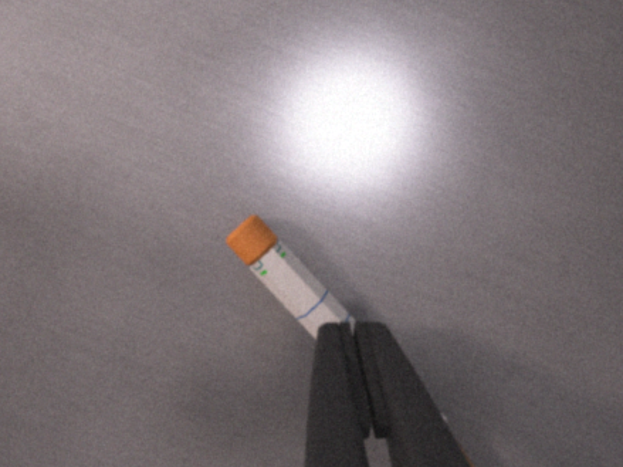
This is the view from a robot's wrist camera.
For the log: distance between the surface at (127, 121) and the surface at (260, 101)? ~3.2 cm.
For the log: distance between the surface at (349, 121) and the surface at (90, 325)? ~8.0 cm.
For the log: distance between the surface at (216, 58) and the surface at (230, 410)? ~8.6 cm.
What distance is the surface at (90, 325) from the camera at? ~13.9 cm.
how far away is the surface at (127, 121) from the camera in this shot ~13.7 cm.
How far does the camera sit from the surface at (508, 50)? ~14.3 cm.
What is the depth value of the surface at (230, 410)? ~14.3 cm.
